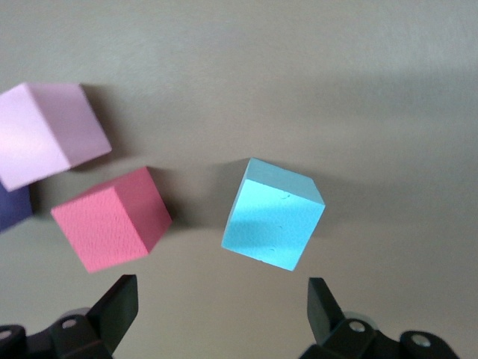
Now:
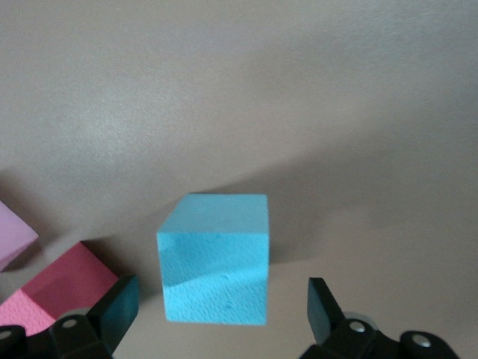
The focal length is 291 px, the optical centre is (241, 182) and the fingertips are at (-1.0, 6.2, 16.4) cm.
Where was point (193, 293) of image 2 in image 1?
[251, 232]
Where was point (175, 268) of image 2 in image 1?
[247, 209]
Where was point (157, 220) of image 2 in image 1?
[218, 170]
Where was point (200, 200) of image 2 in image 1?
[265, 166]
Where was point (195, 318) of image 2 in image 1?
[243, 251]
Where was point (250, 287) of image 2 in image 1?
[296, 240]
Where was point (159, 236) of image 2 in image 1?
[246, 182]
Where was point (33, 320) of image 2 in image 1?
[112, 215]
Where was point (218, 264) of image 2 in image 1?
[280, 216]
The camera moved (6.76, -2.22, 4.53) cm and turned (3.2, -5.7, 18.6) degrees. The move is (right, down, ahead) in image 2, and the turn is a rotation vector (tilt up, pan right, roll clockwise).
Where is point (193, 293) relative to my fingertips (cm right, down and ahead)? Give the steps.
In image 1: (251, 232)
Lens distortion: small
Without the rotation = (251, 232) rotated by (-3.2, 5.7, -18.6) degrees = (298, 239)
Shift in x = 298 - 193 = 105 px
Pixels from centre = 298 - 241 = 57 px
Depth = (focal length · move right - pixels from centre · move ahead) / shift = (291 · 6.76 - 57 · 4.53) / 105 = (1967.16 - 258.21) / 105 = 1708.95 / 105 = 16.3 cm
Right of the camera = (x - centre x) · depth / focal length = (193 - 241) · 16.3 / 291 = -2.7 cm
Down from the camera = (y - centre y) · depth / focal length = (293 - 182) · 16.3 / 291 = 6.2 cm
From the fingertips = (right, down, depth) - fingertips = (-2.7, 6.2, 16.3) - (-1.0, 6.2, 16.4) = (-1.7, 0.0, -0.1) cm
Between the fingers? yes
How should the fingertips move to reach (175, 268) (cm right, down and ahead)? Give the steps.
In image 1: (247, 209)
Lens distortion: small
Without the rotation = (247, 209) rotated by (-3.2, 5.7, -18.6) degrees = (287, 217)
Shift in x = 287 - 175 = 112 px
Pixels from centre = 287 - 241 = 46 px
Depth = (focal length · move right - pixels from centre · move ahead) / shift = (291 · 6.76 - 46 · 4.53) / 112 = (1967.16 - 208.38) / 112 = 1758.78 / 112 = 15.7 cm
Right of the camera = (x - centre x) · depth / focal length = (175 - 241) · 15.7 / 291 = -3.6 cm
Down from the camera = (y - centre y) · depth / focal length = (268 - 182) · 15.7 / 291 = 4.6 cm
From the fingertips = (right, down, depth) - fingertips = (-3.6, 4.6, 15.7) - (-1.0, 6.2, 16.4) = (-2.6, -1.6, -0.7) cm
Between the fingers? maybe
